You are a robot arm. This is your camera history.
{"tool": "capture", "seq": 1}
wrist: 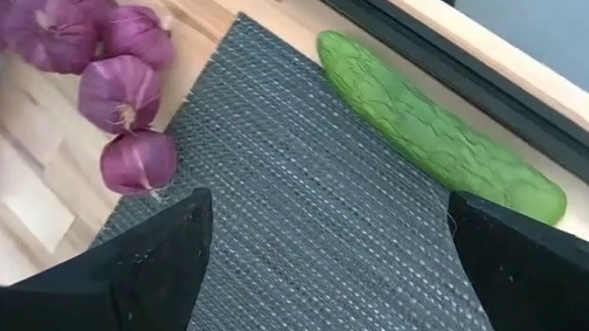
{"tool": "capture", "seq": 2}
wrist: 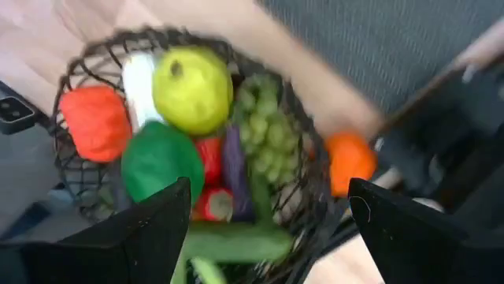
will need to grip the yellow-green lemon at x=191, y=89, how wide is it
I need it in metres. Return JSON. {"estimate_m": 0.067}
